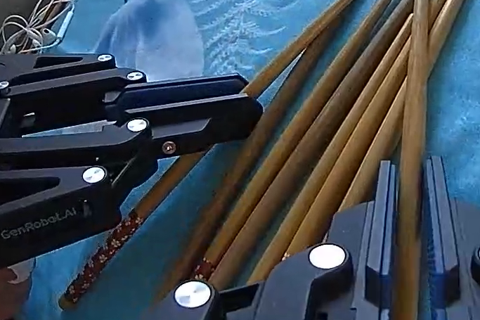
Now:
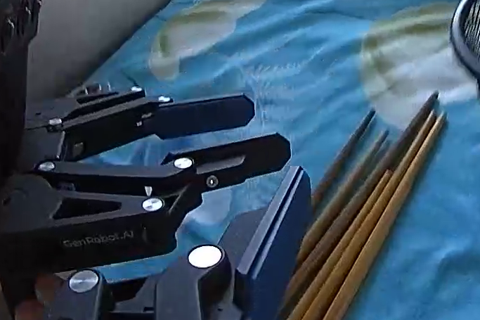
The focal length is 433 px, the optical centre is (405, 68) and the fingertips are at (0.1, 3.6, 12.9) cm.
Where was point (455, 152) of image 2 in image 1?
out of view
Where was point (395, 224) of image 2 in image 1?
[426, 91]
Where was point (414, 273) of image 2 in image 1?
[461, 164]
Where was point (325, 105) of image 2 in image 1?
out of view
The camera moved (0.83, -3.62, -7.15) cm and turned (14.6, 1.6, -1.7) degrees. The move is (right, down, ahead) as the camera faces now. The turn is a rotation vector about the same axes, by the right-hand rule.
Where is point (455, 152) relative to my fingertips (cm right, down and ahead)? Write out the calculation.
In image 1: out of view, so can't triangulate
Depth by eye ≈ 24.1 cm
Right of the camera = (x - centre x) × depth / focal length = (455 - 405) × 24.1 / 433 = 2.8 cm
Down from the camera = (y - centre y) × depth / focal length = (152 - 68) × 24.1 / 433 = 4.7 cm
Offset = (right, down, depth) - fingertips = (2.8, 4.7, 24.1) - (0.1, 3.6, 12.9) = (2.7, 1.1, 11.2) cm
Is that point where the fingertips would close? no
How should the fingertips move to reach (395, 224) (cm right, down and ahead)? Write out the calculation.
In image 1: (426, 91)
Lens distortion: too large to triangulate
Depth by eye ≈ 21.5 cm
Right of the camera ≈ -0.5 cm
Down from the camera ≈ 8.1 cm
Offset = (right, down, depth) - fingertips = (-0.5, 8.1, 21.5) - (0.1, 3.6, 12.9) = (-0.6, 4.5, 8.6) cm
Is that point where the fingertips would close? no
